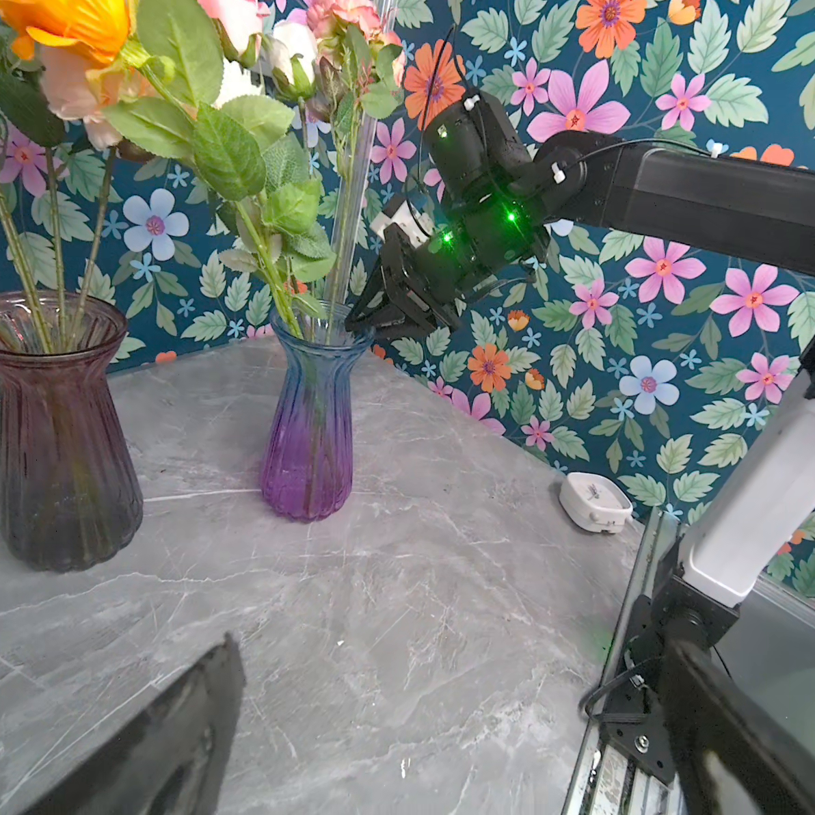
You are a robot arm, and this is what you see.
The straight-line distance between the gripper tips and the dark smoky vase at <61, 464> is 423 mm.
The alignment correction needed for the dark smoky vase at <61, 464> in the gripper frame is 322 mm left and 117 mm down.
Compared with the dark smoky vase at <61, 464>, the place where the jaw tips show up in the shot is lower.
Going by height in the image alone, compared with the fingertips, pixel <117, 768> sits lower.
